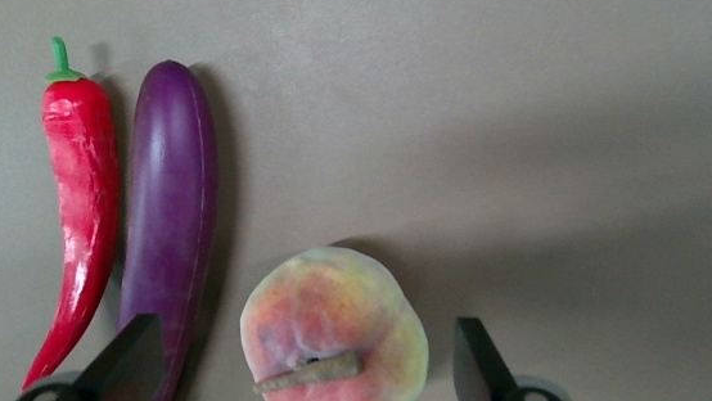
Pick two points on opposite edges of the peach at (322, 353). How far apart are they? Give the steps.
True span ≈ 6.9 cm
Edges: (258, 393), (407, 301)
Span in the image = sqrt((407 - 258)^2 + (393 - 301)^2) = 175 px
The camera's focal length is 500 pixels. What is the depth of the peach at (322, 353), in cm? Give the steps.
Distance = focal length * true span / span in the image = 500 * 6.9 / 175 = 19.7 cm
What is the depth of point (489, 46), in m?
0.220
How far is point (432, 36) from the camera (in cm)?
22.5
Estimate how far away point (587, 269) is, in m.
0.222
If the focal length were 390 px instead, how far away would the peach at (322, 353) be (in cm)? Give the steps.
Distance = focal length * true span / span in the image = 390 * 6.9 / 175 = 15.4 cm
